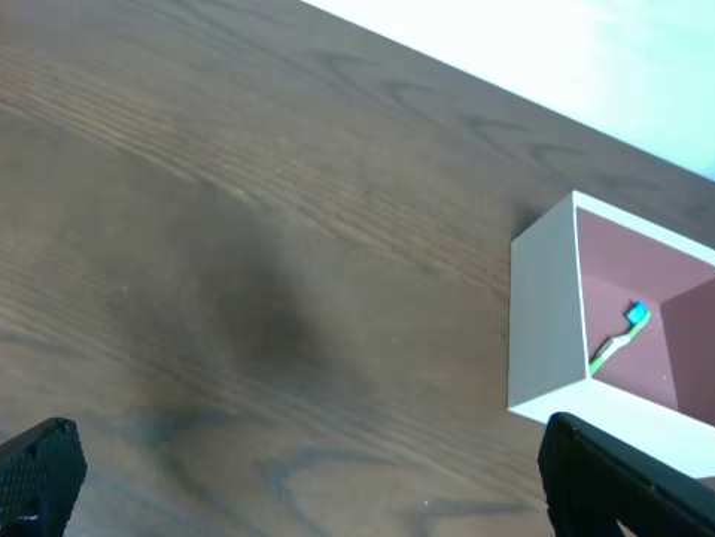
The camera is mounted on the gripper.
Query: side-to-side offset of the container @ (542, 319) from fingertips
(Unit: centimetres)
Result: right by 21cm
Query: Distance from the jaw tips to the container @ (542, 319) along the approach axis? (Unit: centimetres)
Result: ~29cm
